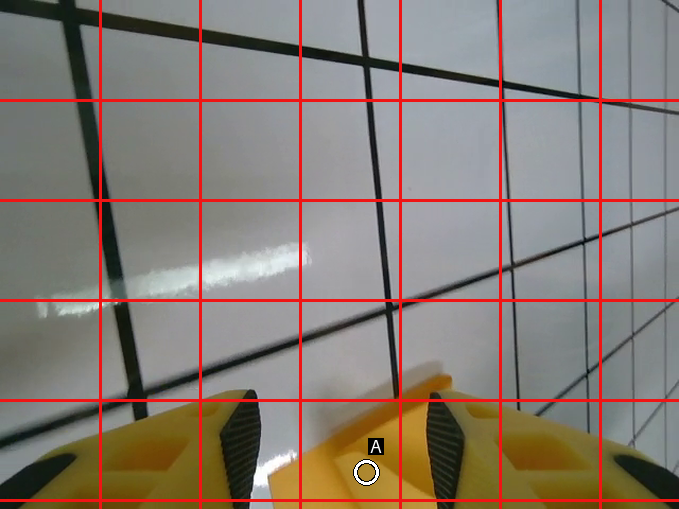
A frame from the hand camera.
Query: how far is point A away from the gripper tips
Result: 9.4 cm
